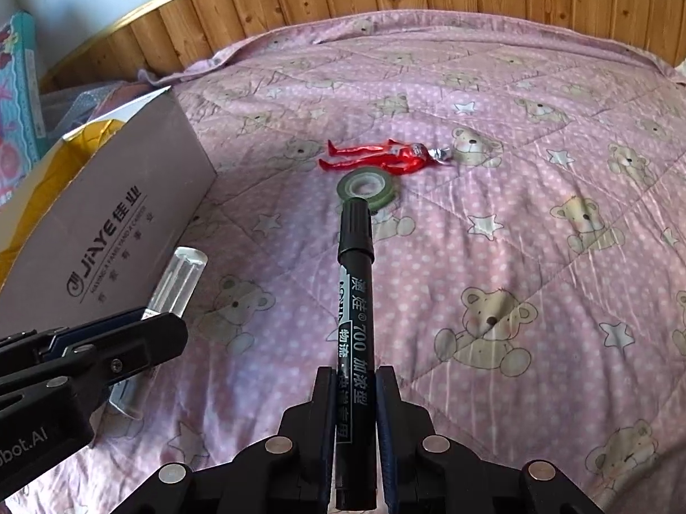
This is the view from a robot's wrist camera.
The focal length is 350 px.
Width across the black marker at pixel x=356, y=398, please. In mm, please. 13 mm
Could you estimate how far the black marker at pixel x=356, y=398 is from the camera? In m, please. 0.113 m
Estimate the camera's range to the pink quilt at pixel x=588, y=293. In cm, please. 19.7 cm
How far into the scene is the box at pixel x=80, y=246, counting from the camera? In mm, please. 194 mm
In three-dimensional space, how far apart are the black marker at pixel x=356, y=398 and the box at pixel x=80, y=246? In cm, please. 22.3 cm
